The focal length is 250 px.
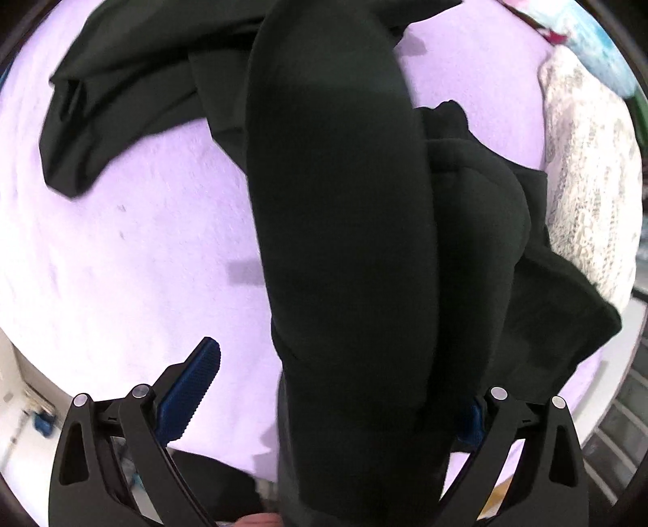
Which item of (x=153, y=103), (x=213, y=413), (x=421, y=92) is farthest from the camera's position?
(x=213, y=413)

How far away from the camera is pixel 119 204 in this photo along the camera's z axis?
0.608 ft

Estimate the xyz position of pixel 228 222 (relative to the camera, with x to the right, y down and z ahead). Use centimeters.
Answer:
(-7.8, -4.3, 20.3)

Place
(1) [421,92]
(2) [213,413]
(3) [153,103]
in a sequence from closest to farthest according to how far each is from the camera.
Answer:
(3) [153,103], (1) [421,92], (2) [213,413]

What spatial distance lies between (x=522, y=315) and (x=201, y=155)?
36.2cm

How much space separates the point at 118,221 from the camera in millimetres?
189

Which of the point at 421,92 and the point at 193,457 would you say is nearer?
the point at 421,92

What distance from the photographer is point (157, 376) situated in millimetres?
230

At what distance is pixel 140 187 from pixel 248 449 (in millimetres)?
334

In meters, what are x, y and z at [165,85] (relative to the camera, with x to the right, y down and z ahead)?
(-0.134, -0.163, 0.140)

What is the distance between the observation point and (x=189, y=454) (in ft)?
0.83

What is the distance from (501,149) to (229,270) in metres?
0.33

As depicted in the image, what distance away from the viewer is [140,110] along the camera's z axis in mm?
146

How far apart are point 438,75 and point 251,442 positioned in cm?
48.6

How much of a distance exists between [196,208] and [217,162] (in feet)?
0.15

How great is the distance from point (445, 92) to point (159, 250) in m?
0.33

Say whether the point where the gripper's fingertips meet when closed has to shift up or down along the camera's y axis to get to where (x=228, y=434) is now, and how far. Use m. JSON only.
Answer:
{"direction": "down", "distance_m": 0.168}

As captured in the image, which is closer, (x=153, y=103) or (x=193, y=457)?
(x=153, y=103)

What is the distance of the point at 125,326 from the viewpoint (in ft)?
0.70

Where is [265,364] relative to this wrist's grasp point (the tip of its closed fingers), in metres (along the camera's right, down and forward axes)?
(-0.056, 0.056, 0.107)

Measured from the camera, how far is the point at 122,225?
191mm

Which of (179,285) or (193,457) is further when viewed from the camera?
(193,457)

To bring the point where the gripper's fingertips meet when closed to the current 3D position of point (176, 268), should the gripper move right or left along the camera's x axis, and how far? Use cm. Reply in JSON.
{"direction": "left", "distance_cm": 13.4}

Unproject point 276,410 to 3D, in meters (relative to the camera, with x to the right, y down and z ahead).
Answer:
(-0.047, 0.155, 0.247)

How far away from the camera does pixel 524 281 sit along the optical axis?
19.9 cm

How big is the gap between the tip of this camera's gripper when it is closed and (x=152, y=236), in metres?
0.19

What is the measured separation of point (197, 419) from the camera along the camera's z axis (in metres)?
0.25
